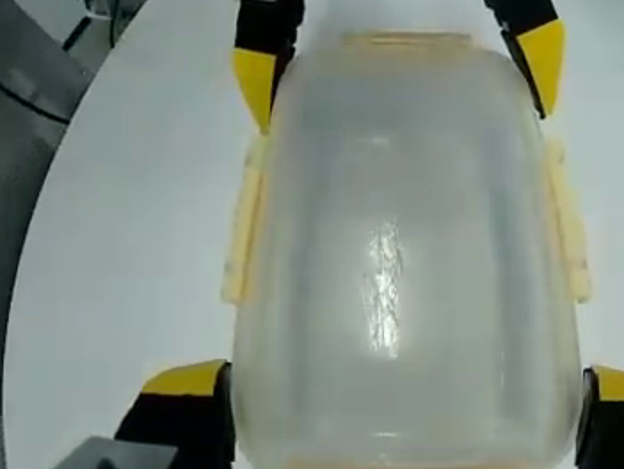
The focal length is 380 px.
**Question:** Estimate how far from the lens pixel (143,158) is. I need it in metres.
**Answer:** 0.253 m

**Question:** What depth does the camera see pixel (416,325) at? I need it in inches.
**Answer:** 5.1 in

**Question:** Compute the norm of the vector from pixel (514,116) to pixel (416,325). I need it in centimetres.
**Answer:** 10.4 cm

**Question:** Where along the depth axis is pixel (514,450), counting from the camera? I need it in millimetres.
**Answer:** 98 mm

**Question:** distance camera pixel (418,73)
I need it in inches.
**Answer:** 6.4 in

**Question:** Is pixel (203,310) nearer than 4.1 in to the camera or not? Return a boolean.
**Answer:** false

